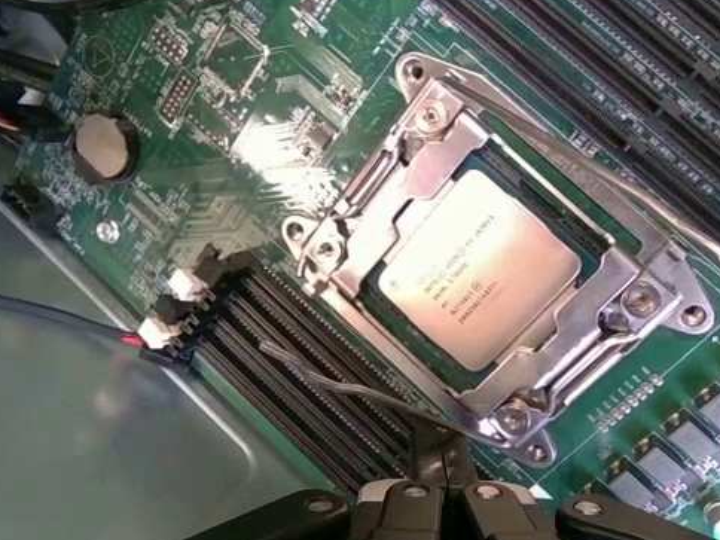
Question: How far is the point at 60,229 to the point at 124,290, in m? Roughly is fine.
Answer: Approx. 0.03m.

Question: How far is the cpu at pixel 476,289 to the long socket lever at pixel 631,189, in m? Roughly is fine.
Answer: Approx. 0.04m.

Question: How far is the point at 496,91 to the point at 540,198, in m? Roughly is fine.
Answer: Approx. 0.03m.

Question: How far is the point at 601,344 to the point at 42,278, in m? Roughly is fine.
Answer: Approx. 0.17m.

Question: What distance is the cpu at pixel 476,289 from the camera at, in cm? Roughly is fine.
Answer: Approx. 15cm.

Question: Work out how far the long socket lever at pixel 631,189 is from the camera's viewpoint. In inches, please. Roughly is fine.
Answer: Approx. 5in.

